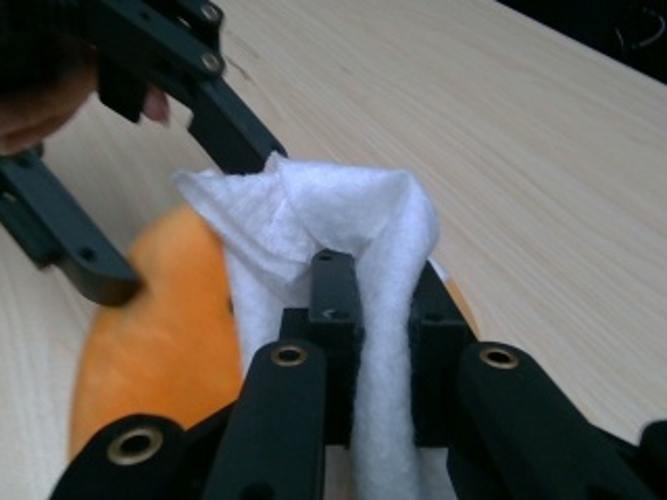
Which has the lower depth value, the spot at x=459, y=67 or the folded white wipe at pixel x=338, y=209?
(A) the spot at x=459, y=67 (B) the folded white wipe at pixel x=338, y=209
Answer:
(B) the folded white wipe at pixel x=338, y=209
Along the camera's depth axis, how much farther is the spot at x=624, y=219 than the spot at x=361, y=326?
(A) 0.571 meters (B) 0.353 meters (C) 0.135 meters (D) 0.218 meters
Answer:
(D) 0.218 meters
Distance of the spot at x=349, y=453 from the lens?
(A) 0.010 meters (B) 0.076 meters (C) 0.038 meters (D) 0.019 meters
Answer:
(B) 0.076 meters
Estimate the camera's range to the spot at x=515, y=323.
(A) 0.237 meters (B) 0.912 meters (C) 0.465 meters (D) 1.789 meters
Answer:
(A) 0.237 meters
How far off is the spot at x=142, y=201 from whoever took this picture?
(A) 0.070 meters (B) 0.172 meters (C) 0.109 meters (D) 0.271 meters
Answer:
(D) 0.271 meters
